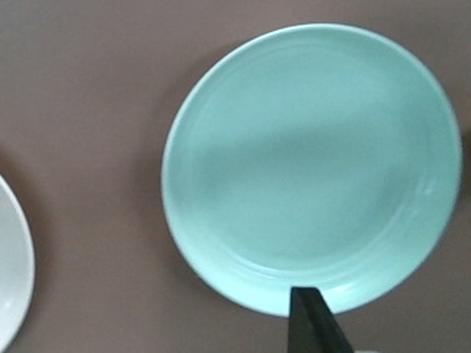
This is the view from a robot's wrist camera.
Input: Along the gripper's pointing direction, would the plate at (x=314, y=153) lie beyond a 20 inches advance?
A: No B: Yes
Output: A
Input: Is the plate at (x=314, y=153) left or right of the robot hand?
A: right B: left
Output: A
